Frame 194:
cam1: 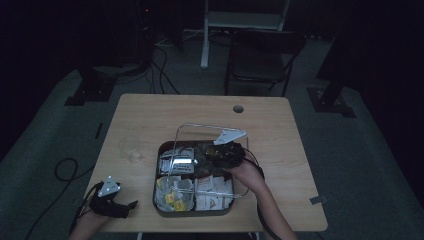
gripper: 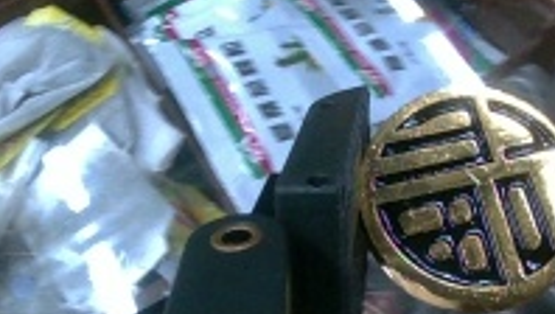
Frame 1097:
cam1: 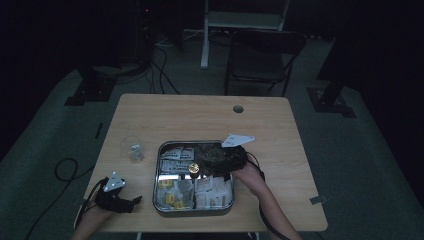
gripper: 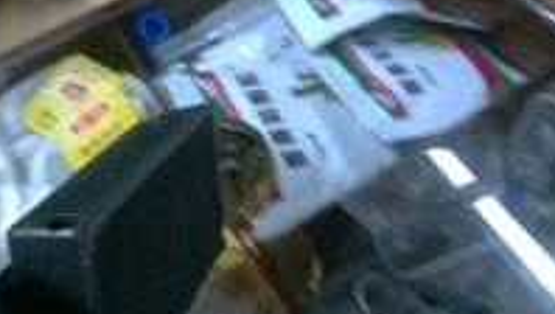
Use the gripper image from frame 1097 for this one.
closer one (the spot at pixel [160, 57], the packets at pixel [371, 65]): The packets at pixel [371, 65].
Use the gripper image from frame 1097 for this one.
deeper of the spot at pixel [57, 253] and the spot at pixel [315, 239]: The spot at pixel [315, 239].
